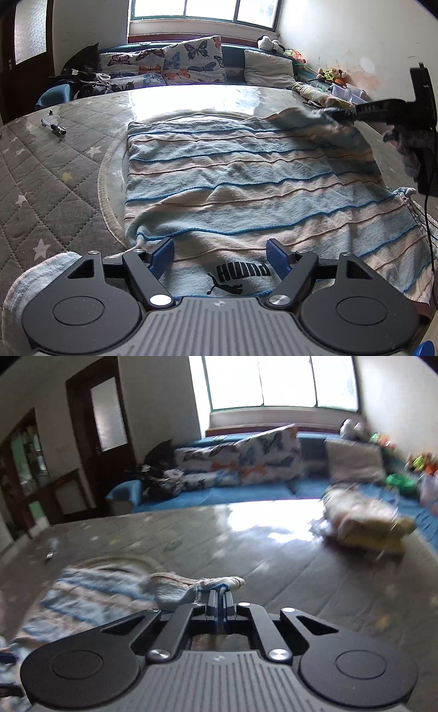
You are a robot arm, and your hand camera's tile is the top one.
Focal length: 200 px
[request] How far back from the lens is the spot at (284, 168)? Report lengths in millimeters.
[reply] 269 mm
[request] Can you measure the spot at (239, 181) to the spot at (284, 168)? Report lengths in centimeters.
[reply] 7.3 cm
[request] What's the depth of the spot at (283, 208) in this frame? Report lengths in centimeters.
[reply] 21.7 cm
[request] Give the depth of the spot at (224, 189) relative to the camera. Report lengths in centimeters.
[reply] 22.4 cm
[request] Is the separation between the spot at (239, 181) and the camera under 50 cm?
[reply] yep
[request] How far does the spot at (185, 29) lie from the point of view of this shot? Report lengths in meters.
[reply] 1.943 m
